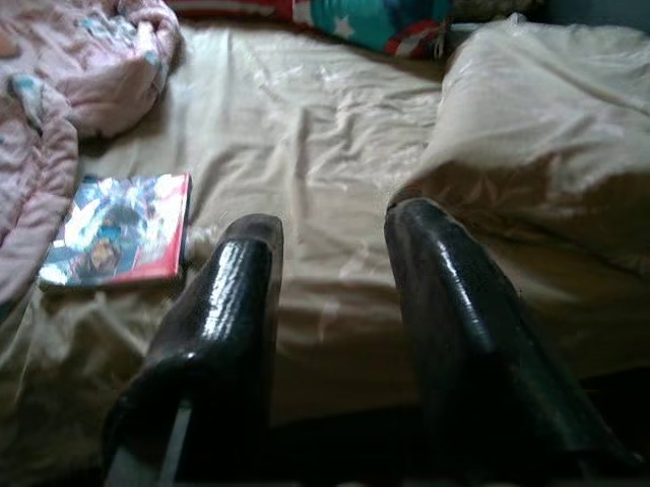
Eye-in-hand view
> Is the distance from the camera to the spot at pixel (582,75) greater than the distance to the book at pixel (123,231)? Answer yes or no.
Yes.
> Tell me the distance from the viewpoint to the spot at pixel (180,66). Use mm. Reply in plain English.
The z-distance from the camera to the spot at pixel (180,66) is 946 mm.
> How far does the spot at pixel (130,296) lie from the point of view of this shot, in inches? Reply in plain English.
The range from the camera to the spot at pixel (130,296) is 18.6 in.
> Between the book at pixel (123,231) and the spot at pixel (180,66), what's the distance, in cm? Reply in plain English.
Straight-line distance, the book at pixel (123,231) to the spot at pixel (180,66): 57.8 cm.
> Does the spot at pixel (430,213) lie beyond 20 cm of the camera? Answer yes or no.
No.
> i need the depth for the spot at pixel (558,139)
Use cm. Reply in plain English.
The camera sees the spot at pixel (558,139) at a depth of 53.9 cm.
